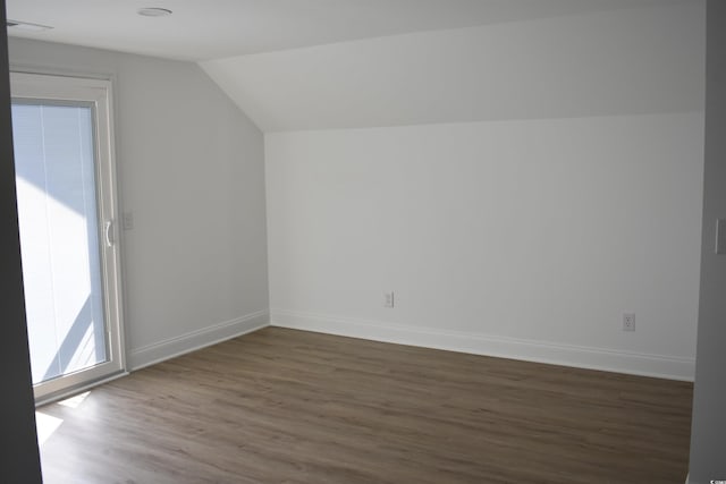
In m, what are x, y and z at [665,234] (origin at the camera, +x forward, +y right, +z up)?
(4.31, 2.01, 0.05)

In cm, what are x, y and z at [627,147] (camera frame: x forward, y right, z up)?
(435, 177, 63)

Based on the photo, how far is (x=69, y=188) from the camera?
13.9 feet

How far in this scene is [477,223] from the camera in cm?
493

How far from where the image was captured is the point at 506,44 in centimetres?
397

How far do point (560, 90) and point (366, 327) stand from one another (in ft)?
8.10

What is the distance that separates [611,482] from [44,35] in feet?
12.9

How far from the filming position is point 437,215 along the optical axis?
509cm

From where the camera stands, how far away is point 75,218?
428 cm

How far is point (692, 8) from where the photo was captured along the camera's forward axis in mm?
3426

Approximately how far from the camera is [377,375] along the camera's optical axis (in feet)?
15.0

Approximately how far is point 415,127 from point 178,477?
312 centimetres

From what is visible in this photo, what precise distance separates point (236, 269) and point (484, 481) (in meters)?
3.19

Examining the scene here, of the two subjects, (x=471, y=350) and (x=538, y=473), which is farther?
(x=471, y=350)

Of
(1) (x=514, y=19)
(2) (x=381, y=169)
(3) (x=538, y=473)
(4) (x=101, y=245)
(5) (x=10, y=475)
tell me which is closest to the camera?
(5) (x=10, y=475)

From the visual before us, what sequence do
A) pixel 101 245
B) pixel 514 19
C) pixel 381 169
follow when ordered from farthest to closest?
pixel 381 169, pixel 101 245, pixel 514 19

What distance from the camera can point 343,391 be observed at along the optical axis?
168 inches

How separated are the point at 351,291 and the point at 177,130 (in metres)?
1.93

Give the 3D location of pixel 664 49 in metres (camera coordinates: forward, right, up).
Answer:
(3.70, 1.72, 1.10)

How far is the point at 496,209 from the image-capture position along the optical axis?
191 inches

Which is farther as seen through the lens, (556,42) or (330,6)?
(556,42)

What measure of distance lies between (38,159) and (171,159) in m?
1.09

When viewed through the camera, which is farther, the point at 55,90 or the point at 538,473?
the point at 55,90
